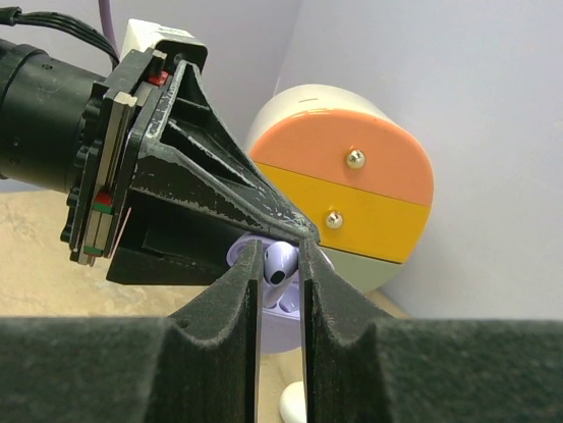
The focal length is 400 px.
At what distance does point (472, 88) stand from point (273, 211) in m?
0.448

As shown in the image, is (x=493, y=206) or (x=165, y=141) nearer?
(x=165, y=141)

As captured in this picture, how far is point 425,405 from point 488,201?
1.758 feet

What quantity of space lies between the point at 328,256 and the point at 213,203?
0.342 meters

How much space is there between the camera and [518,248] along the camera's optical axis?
479mm

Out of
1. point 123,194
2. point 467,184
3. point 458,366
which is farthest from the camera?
point 467,184

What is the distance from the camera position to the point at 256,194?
0.173 m

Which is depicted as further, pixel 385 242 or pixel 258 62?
pixel 258 62

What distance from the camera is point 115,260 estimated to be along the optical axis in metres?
0.167

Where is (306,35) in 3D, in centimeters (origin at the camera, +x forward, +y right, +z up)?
(72.2, 4.7, 32.1)

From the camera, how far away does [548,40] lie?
43.6 centimetres

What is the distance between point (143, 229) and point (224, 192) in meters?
0.045

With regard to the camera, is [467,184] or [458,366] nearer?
[458,366]

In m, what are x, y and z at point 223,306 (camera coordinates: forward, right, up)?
(0.086, -0.012, -0.020)

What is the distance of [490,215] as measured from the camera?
0.502 metres

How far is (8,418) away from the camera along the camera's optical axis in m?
0.030

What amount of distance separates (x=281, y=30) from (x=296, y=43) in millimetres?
37

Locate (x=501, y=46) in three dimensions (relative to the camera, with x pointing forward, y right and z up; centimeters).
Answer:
(47.4, 26.6, 20.0)

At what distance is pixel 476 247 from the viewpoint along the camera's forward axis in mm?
519

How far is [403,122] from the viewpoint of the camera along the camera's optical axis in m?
0.585

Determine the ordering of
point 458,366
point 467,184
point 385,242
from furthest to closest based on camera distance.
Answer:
1. point 467,184
2. point 385,242
3. point 458,366

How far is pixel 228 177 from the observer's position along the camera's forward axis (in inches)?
6.78

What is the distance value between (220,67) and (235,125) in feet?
0.403
